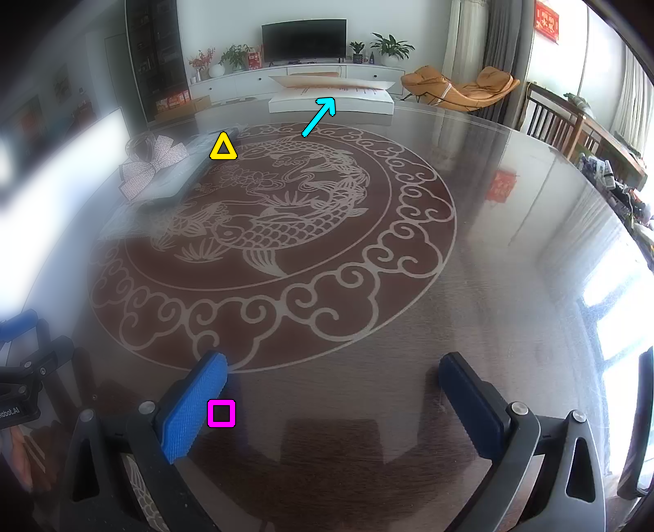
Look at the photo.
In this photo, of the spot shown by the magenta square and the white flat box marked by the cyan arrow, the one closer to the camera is the spot shown by the magenta square.
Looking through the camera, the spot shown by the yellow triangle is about 25 centimetres away.
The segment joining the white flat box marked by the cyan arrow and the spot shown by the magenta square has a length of 42 centimetres.
